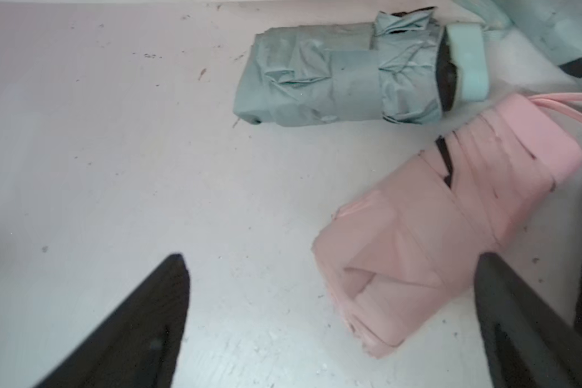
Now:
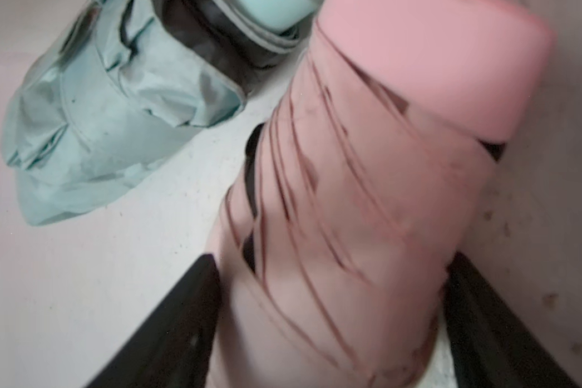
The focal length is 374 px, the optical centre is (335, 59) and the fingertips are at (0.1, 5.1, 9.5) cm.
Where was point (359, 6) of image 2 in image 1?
[525, 116]
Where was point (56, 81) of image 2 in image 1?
[328, 52]
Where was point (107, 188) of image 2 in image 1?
[305, 118]
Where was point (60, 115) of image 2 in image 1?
[328, 70]
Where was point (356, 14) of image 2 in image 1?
[523, 118]
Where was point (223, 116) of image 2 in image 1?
[415, 121]
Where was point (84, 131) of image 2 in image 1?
[338, 86]
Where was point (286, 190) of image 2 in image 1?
[472, 165]
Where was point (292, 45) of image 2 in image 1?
[461, 109]
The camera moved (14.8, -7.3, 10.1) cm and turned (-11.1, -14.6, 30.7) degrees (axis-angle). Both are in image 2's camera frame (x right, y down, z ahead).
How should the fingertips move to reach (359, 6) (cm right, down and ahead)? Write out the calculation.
Match in image 1: (525, 116)
Lens distortion: small
Corrected for the turn = (525, 116) rotated by (11.1, 14.6, -30.7) degrees = (649, -106)
Disparity in x = 649 - 359 = 290 px
Pixels from centre = 649 - 335 = 314 px
Depth = (focal length * move right - pixels from centre * move ahead) / disparity = (374 * 14.8 - 314 * 10.1) / 290 = (5535.2 - 3171.4) / 290 = 2363.8 / 290 = 8.2 cm
Right of the camera = (x - centre x) * depth / focal length = (359 - 335) * 8.2 / 374 = 0.5 cm
Down from the camera = (y - centre y) * depth / focal length = (6 - 59) * 8.2 / 374 = -1.2 cm
From the fingertips = (right, down, depth) - fingertips = (0.5, -1.2, 8.2) - (0.1, 5.1, 9.5) = (0.4, -6.3, -1.3) cm
Between the fingers? no
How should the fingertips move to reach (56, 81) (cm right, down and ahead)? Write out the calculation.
Match in image 1: (328, 52)
Lens distortion: small
Corrected for the turn = (328, 52) rotated by (11.1, 14.6, -30.7) degrees = (399, -41)
Disparity in x = 399 - 56 = 343 px
Pixels from centre = 399 - 335 = 64 px
Depth = (focal length * move right - pixels from centre * move ahead) / disparity = (374 * 14.8 - 64 * 10.1) / 343 = (5535.2 - 646.4) / 343 = 4888.8 / 343 = 14.3 cm
Right of the camera = (x - centre x) * depth / focal length = (56 - 335) * 14.3 / 374 = -10.7 cm
Down from the camera = (y - centre y) * depth / focal length = (81 - 59) * 14.3 / 374 = 0.8 cm
From the fingertips = (right, down, depth) - fingertips = (-10.7, 0.8, 14.3) - (0.1, 5.1, 9.5) = (-10.8, -4.3, 4.8) cm
Between the fingers? no
